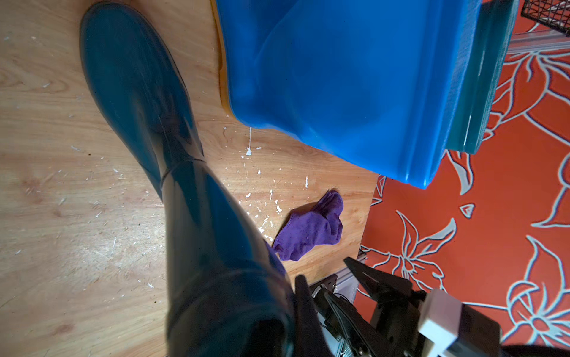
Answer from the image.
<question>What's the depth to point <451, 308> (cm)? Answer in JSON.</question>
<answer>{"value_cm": 17.8}</answer>
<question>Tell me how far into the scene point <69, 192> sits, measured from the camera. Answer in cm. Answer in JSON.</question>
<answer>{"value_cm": 21.7}</answer>
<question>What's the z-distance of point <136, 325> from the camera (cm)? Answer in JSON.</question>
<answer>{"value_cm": 29.8}</answer>
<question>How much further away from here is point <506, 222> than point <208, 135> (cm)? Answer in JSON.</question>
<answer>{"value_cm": 24.4}</answer>
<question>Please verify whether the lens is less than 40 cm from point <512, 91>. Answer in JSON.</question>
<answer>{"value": false}</answer>
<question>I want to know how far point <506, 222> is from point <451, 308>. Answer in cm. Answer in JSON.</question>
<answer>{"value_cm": 58.0}</answer>
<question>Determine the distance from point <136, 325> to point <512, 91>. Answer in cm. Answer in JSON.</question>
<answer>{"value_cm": 97.2}</answer>
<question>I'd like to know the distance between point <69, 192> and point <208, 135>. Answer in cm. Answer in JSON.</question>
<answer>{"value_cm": 16.1}</answer>
